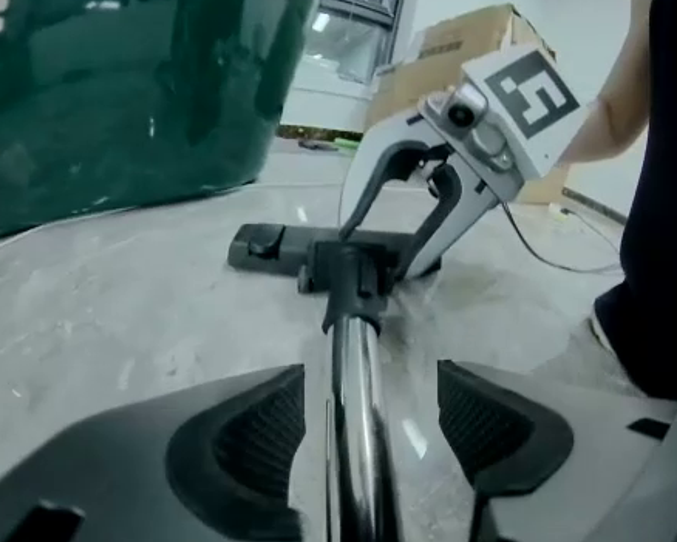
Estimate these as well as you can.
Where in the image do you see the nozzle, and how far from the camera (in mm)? x=260, y=247, 248 mm
